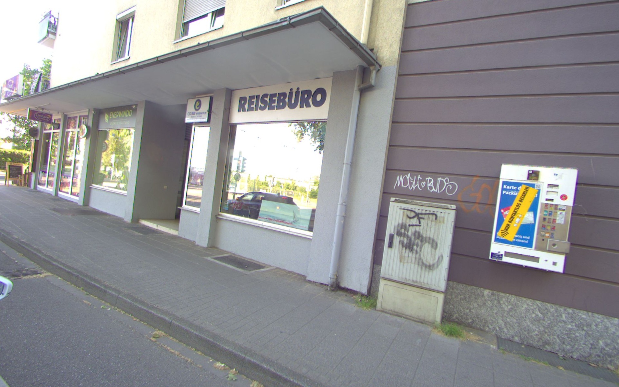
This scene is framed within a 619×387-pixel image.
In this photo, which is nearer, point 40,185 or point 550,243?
point 550,243

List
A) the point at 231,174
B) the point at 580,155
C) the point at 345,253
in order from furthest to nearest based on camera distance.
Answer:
the point at 231,174, the point at 345,253, the point at 580,155

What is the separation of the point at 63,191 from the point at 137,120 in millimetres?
6244

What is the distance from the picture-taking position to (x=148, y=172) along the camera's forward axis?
8686mm

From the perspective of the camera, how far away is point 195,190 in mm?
7222

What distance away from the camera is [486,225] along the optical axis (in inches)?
149

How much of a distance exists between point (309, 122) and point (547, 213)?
348cm

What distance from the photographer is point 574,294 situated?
338 cm

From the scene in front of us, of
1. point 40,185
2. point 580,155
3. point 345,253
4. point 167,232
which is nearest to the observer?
point 580,155

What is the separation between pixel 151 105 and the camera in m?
8.56

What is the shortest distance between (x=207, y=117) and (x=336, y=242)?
13.3 ft

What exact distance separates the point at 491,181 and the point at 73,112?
13682mm

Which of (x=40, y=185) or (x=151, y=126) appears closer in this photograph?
(x=151, y=126)

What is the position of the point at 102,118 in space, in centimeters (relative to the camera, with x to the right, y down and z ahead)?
(-681, -263, 1040)

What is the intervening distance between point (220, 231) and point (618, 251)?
5.95 meters

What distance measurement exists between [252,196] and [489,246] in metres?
6.45

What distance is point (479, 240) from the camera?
3.80 meters

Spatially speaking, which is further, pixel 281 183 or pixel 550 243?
pixel 281 183

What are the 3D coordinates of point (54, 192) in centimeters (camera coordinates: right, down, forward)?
(-1010, -36, 1253)

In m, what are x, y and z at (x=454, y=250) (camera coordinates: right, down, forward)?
(1.73, 0.56, 3.84)

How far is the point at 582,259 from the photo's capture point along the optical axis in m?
3.33

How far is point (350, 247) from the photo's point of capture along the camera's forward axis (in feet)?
14.8

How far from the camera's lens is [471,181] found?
3.87 metres
